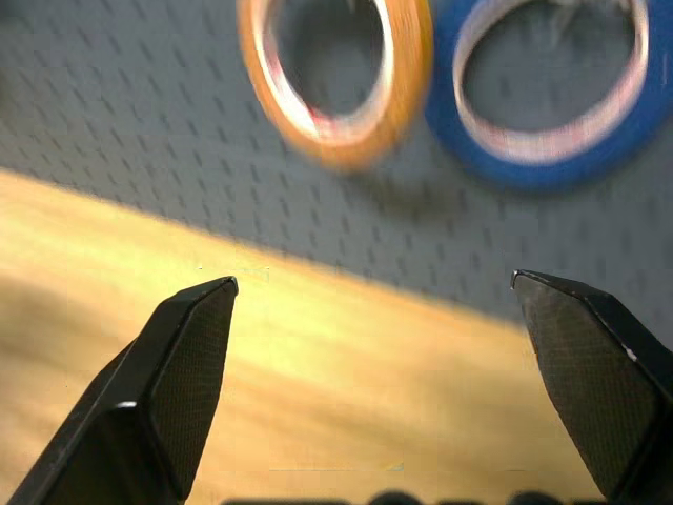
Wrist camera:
Q1. The spot at pixel (352, 342) — depth?
A1. ~11.4 inches

Q2. The spot at pixel (351, 254) — depth?
A2. ~12.7 inches

Q3. The spot at pixel (17, 260) — depth?
A3. ~13.3 inches

